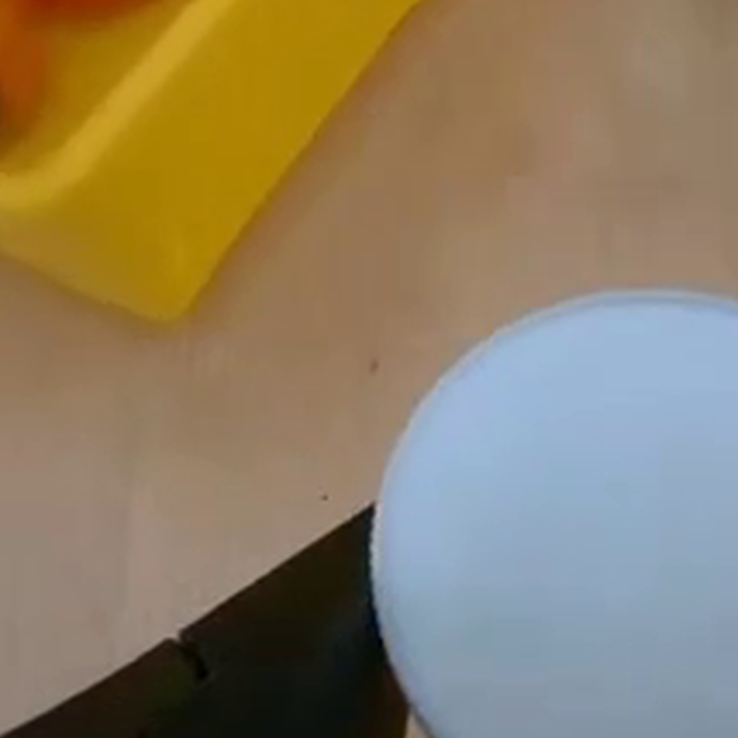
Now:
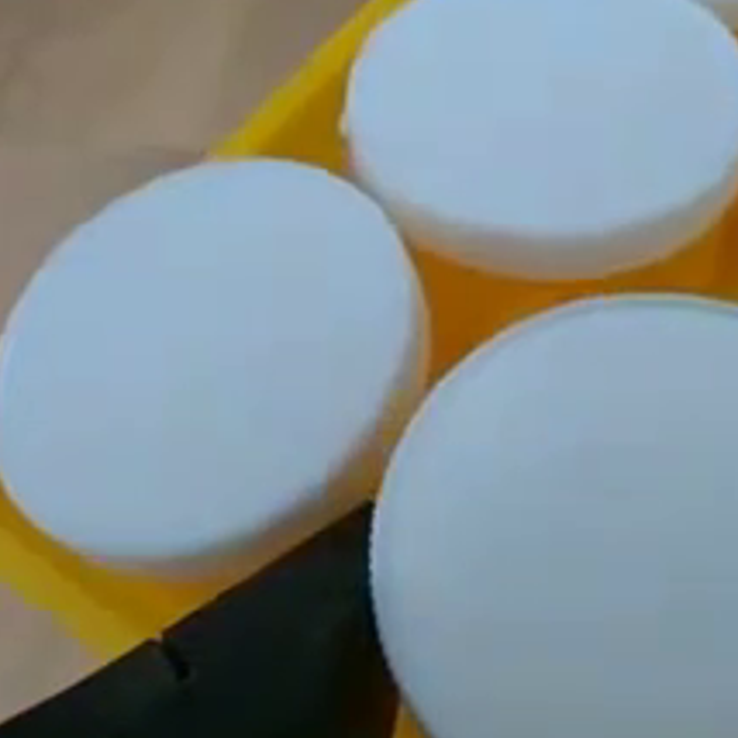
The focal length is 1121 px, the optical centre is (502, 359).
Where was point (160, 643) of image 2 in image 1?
on the gripper
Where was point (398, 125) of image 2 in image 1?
out of view
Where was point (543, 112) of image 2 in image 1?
out of view
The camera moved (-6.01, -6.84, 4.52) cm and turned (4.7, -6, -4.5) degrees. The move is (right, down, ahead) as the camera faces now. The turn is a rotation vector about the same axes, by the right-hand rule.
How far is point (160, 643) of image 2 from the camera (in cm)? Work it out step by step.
Same point in image 1: it moves with the camera, so can't triangulate
Estimated depth ≈ 7.5 cm
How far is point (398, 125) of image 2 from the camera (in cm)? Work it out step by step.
Same point in image 1: out of view, so can't triangulate
Estimated depth ≈ 11.4 cm
